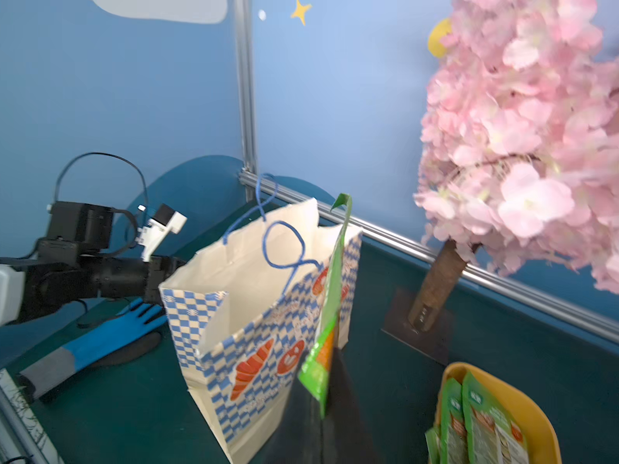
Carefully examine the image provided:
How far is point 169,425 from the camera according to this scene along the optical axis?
0.440m

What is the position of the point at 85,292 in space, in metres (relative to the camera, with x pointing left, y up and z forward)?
(0.310, -0.077, 0.365)

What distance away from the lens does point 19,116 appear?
0.419 m

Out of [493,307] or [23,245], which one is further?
[493,307]

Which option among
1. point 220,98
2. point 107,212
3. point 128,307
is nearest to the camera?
point 107,212

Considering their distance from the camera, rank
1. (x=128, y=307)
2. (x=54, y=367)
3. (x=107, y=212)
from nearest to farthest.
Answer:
(x=107, y=212), (x=54, y=367), (x=128, y=307)

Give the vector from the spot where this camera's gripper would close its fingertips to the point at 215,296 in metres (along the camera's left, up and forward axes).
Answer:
(0.109, -0.022, 0.204)

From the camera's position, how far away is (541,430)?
430 mm

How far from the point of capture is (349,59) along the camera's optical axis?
596 millimetres

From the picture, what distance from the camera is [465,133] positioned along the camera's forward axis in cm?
27.1

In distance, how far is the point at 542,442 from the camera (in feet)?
1.393

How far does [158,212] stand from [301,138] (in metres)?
0.478

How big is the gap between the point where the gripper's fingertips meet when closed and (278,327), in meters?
0.236

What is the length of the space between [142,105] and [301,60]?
394 millimetres

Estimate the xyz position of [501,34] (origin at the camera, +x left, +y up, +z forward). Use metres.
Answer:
(-0.182, 0.174, 0.237)

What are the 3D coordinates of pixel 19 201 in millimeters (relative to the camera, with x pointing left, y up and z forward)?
(511, 51, 457)

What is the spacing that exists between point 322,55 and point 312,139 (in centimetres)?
20.4

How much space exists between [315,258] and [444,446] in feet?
1.009

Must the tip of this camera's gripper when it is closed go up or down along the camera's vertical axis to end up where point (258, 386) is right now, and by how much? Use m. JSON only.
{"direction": "down", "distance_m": 0.135}

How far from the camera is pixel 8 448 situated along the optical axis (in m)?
0.393

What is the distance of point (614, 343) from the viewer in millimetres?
595

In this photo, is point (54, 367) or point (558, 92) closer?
point (558, 92)

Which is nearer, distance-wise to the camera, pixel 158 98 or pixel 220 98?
pixel 158 98

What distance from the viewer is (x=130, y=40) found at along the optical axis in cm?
50.4

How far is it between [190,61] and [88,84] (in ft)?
0.761

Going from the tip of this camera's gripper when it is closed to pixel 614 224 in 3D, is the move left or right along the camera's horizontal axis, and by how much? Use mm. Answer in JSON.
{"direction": "right", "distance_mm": 218}

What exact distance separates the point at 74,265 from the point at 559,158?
534mm
